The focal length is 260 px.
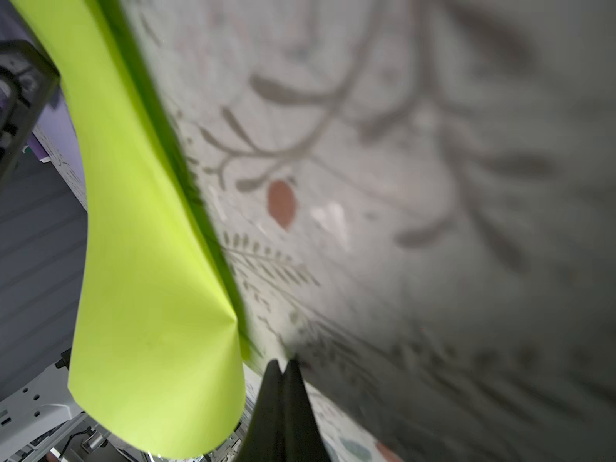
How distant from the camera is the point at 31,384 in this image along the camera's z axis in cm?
30.5

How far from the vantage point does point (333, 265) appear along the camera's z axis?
0.155ft

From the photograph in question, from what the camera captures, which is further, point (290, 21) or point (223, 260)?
point (223, 260)

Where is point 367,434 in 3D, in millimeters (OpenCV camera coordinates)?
(18, 59, 83)

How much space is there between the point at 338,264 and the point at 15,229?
0.743 meters

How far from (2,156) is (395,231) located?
0.495 ft

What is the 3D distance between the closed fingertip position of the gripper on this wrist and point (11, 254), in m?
0.715

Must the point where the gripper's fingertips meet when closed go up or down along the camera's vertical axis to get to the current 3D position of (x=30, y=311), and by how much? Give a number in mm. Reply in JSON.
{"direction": "down", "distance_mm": 117}

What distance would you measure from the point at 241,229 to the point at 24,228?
713 millimetres

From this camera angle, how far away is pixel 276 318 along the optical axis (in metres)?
0.081

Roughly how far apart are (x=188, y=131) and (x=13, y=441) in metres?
0.446

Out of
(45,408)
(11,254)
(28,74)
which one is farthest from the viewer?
(11,254)

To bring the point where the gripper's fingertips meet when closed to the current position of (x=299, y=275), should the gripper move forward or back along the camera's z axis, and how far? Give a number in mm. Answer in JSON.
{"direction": "back", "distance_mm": 39}

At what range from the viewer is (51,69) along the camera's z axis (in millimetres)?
89

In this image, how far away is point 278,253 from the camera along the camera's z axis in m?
0.058

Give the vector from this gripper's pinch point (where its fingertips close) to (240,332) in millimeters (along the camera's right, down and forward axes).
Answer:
(-26, -3, 28)

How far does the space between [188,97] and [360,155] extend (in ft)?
0.123

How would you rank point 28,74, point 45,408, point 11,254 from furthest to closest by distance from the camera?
1. point 11,254
2. point 45,408
3. point 28,74

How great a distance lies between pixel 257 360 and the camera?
0.432 feet

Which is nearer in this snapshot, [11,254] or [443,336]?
[443,336]

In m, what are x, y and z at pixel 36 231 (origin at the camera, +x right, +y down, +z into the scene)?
(-0.581, 0.002, 0.504)

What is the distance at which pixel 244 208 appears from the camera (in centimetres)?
5.7

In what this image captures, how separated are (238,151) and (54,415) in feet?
1.467

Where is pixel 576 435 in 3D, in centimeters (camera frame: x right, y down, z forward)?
(3.2, 2.3, 3.5)

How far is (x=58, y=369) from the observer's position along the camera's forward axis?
32.6 centimetres

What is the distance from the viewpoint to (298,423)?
0.217 ft

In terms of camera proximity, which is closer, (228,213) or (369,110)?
(369,110)
